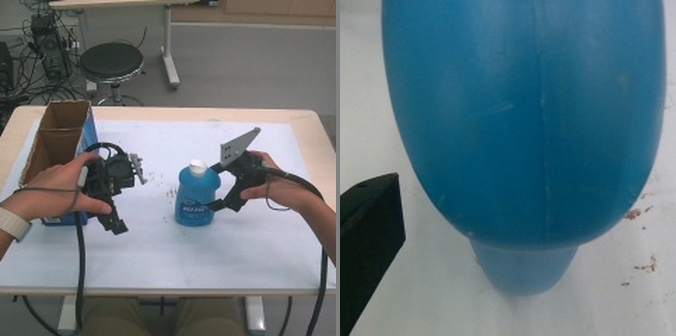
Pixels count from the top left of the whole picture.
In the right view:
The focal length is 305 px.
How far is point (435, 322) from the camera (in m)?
0.175
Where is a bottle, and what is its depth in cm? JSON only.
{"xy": [525, 126], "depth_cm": 4.3}
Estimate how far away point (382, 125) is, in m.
0.236
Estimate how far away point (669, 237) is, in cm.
19.4
